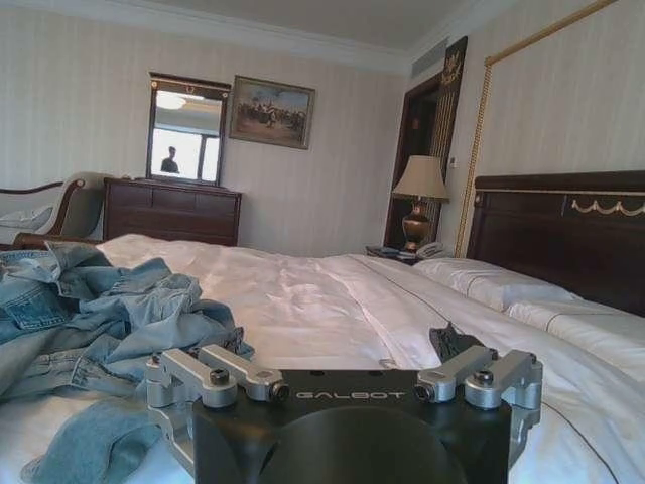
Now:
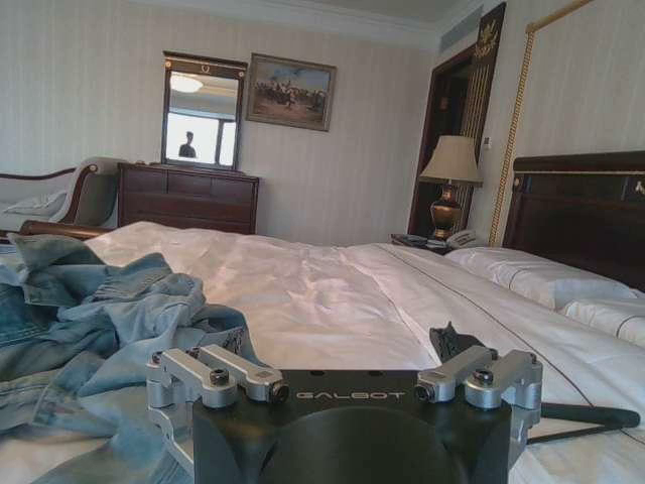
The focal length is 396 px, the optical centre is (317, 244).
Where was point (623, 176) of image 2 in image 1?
[562, 195]
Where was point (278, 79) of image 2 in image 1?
[260, 99]
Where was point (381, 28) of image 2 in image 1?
[357, 54]
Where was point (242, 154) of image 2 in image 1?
[225, 171]
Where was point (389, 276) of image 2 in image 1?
[357, 282]
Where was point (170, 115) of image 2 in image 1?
[155, 132]
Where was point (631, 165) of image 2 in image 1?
[569, 185]
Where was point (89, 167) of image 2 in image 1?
[76, 182]
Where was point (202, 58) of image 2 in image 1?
[187, 80]
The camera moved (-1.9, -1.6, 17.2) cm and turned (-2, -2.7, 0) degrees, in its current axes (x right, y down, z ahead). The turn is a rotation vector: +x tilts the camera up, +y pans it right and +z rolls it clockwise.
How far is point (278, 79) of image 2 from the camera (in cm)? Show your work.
Same point in image 1: (260, 99)
Lens distortion: small
Corrected for the turn = (260, 99) rotated by (2, 2.7, 0) degrees = (278, 84)
Parallax in y = 84 - 79 = 5 px, too small to triangulate
Estimated depth ≈ 372.4 cm
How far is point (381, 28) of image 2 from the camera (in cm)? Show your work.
Same point in image 1: (357, 54)
Lens distortion: small
Corrected for the turn = (357, 54) rotated by (2, 2.7, 0) degrees = (377, 35)
Parallax in y = 35 - 28 = 7 px, too small to triangulate
Estimated depth ≈ 377.3 cm
